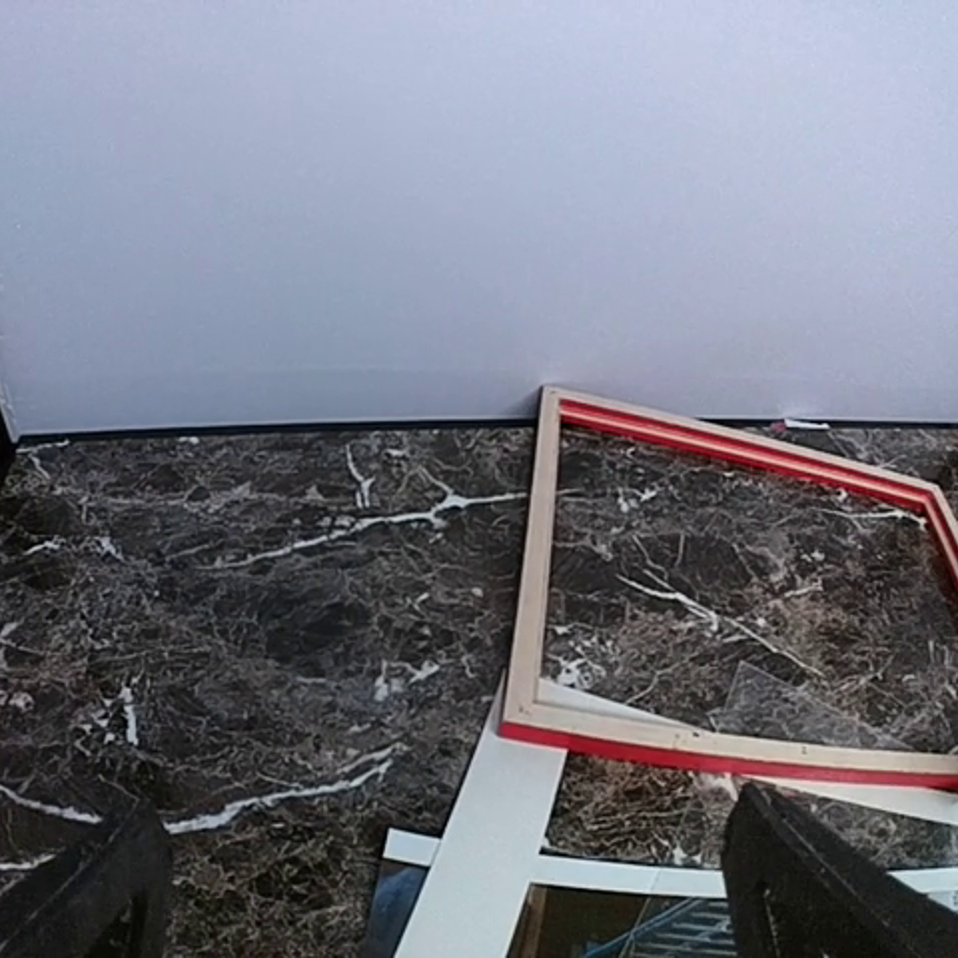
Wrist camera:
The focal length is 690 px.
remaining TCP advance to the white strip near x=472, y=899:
0.124 meters
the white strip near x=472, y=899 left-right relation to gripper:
right
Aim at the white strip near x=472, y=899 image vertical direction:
down
